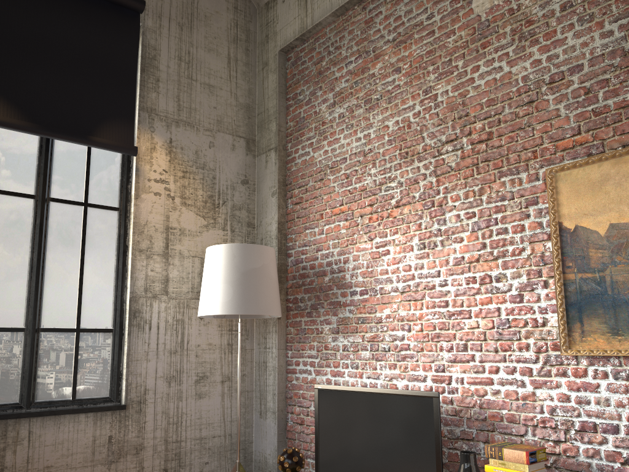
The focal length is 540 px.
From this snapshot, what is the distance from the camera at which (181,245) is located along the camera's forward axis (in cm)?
492

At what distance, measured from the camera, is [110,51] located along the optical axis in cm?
470

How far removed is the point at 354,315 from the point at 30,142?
2.93m

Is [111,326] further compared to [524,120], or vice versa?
[111,326]

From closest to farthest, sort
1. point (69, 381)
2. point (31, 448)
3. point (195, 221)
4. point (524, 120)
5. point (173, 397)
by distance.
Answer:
point (524, 120) < point (31, 448) < point (69, 381) < point (173, 397) < point (195, 221)

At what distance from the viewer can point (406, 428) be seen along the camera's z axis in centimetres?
348

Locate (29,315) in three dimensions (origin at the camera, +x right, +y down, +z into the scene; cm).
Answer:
(-217, 47, 415)

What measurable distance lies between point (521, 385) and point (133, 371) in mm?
3014

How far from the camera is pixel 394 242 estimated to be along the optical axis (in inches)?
162

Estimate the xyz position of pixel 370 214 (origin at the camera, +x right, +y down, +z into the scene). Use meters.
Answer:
(0.44, -0.31, 4.35)

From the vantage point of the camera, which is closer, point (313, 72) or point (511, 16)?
point (511, 16)

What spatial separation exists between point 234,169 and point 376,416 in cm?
287

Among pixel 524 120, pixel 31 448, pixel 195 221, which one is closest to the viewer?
pixel 524 120

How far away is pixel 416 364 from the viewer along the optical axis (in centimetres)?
384

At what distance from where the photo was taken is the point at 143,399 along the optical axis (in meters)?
4.52

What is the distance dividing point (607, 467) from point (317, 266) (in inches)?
106

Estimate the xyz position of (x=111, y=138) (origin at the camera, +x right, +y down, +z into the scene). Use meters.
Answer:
(-1.72, -0.97, 4.60)

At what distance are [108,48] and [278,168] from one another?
1.80 metres

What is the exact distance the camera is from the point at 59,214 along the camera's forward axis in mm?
4394

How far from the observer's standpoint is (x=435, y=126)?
3.91 meters

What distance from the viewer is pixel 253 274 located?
14.1 ft

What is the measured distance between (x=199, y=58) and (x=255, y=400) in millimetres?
3349
